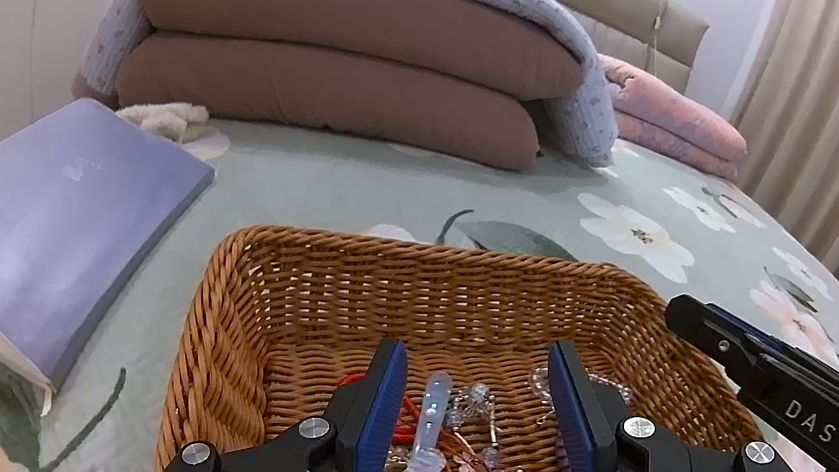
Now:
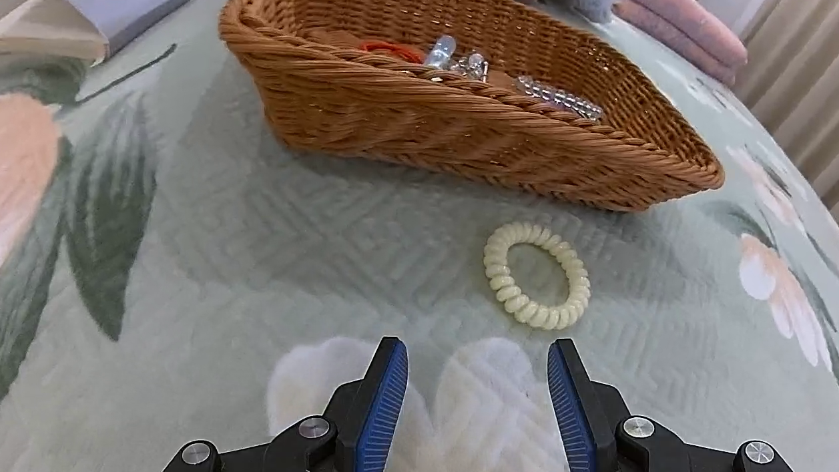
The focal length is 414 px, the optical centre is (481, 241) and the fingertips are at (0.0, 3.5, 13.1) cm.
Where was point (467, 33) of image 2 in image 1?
[462, 317]
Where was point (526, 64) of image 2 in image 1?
[538, 331]
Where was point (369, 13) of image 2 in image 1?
[338, 311]
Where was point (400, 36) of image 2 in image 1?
[383, 335]
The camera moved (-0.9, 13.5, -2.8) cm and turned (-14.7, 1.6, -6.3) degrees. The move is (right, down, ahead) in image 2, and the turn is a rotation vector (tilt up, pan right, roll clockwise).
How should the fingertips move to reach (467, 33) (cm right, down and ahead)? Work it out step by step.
Same point in image 1: (462, 317)
Lens distortion: too large to triangulate
Depth by eye ≈ 28.4 cm
Right of the camera ≈ -1.0 cm
Down from the camera ≈ -15.8 cm
Offset = (right, down, depth) - fingertips = (-1.0, -15.8, 28.4) - (0.0, 3.5, 13.1) = (-1.0, -19.3, 15.3) cm
If I closed now, would that point be between the fingertips? no
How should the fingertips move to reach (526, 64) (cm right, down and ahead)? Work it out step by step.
Same point in image 1: (538, 331)
Lens distortion: too large to triangulate
Depth by eye ≈ 31.4 cm
Right of the camera ≈ 3.7 cm
Down from the camera ≈ -14.5 cm
Offset = (right, down, depth) - fingertips = (3.7, -14.5, 31.4) - (0.0, 3.5, 13.1) = (3.7, -18.0, 18.3) cm
If I closed now, would that point be between the fingertips? no
